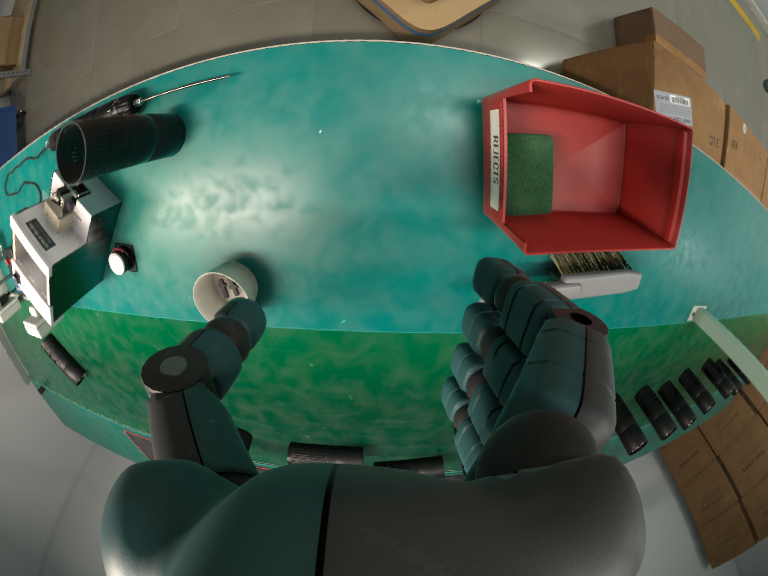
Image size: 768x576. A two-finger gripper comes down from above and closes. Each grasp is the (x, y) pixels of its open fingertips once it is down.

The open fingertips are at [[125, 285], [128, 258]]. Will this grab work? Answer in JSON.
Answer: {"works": false, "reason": "finger_hits_object"}

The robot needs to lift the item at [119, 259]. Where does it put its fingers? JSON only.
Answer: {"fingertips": [[123, 278], [127, 235]]}

